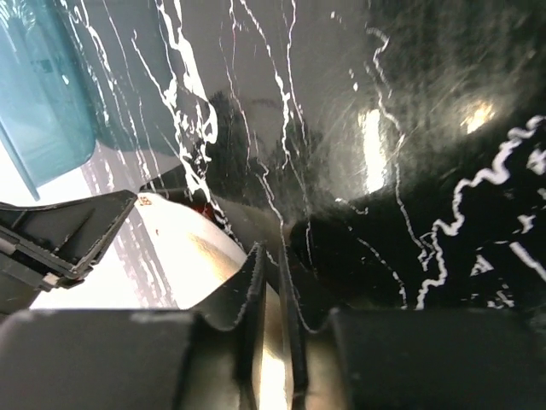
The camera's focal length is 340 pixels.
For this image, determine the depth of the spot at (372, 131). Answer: 9.2 cm
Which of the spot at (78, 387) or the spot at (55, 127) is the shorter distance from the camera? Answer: The spot at (78, 387)
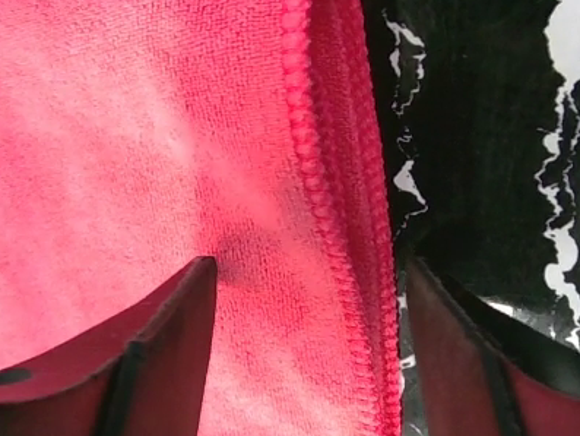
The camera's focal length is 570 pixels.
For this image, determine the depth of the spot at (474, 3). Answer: 12.2 cm
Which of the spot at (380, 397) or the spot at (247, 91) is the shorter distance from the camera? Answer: The spot at (247, 91)
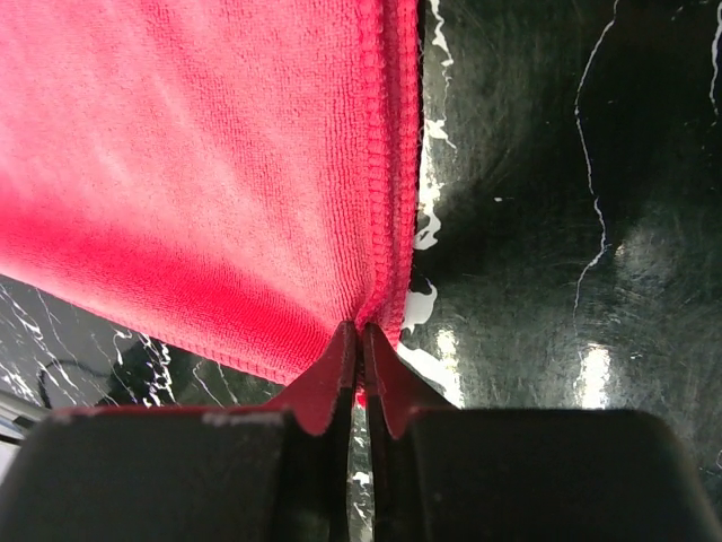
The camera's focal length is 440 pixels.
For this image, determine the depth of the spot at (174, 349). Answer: 24.8 cm
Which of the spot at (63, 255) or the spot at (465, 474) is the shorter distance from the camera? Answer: The spot at (465, 474)
